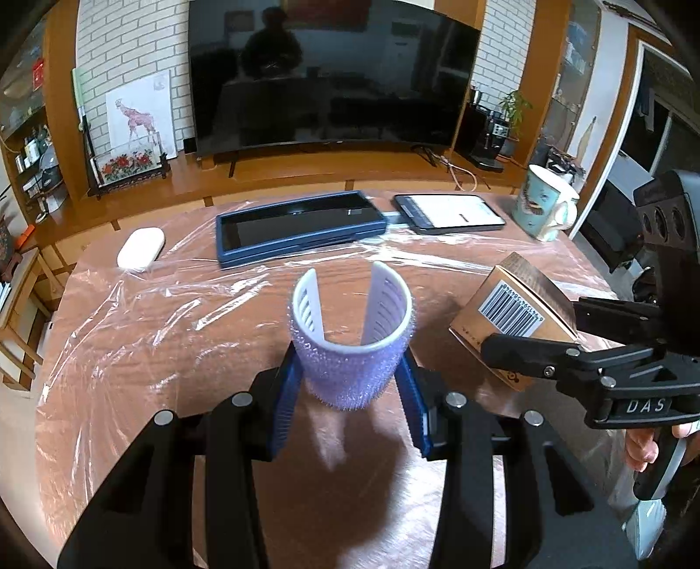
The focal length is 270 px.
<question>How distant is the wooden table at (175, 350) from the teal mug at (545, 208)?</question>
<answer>42.1 centimeters</answer>
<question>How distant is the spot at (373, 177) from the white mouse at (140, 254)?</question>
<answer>99.2 centimeters</answer>
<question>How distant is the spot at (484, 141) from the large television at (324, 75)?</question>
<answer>92.8 centimeters</answer>
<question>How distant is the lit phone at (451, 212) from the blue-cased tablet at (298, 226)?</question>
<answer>17.9 centimeters</answer>
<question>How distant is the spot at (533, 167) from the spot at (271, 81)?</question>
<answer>96.5 centimeters</answer>
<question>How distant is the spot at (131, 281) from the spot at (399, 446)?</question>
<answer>25.2 centimeters</answer>
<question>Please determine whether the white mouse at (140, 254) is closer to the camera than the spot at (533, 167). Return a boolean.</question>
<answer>true</answer>
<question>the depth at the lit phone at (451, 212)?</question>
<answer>29.1 centimeters</answer>
